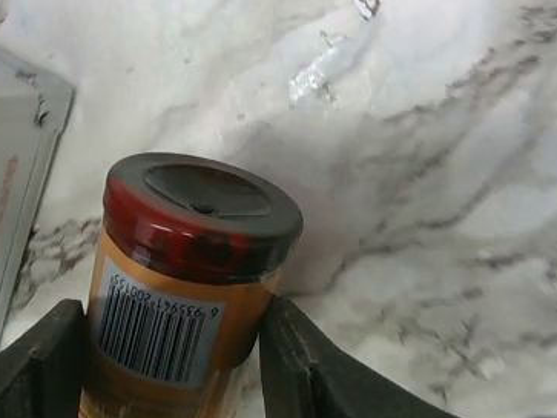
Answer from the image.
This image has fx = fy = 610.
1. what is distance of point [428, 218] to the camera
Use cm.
16.2 cm
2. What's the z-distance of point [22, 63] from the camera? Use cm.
18.3 cm
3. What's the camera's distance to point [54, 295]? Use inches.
8.2 in
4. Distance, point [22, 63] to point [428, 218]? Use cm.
13.0 cm
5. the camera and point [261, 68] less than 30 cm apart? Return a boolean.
True
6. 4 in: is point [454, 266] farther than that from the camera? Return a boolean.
True
